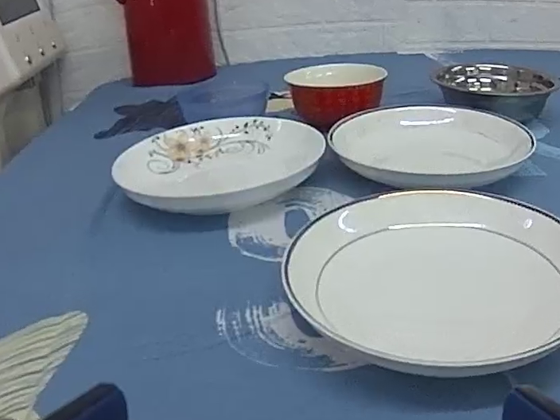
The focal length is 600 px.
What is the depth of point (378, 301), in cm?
32.9
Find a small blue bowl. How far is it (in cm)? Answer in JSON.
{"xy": [221, 99], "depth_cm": 77.4}
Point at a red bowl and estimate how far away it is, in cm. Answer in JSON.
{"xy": [335, 91], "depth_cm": 57.4}
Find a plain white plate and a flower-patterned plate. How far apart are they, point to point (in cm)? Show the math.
Plain white plate: pixel (432, 143), depth ≈ 54.1 cm
Flower-patterned plate: pixel (219, 172), depth ≈ 52.3 cm
Difference across the image ≈ 19.6 cm
Depth difference = 54.1 − 52.3 = 1.8 cm
Distance = √(difference across the image² + depth difference²) = √(19.6² + 1.8²) = 19.7 cm
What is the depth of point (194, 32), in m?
0.871
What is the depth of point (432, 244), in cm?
37.4
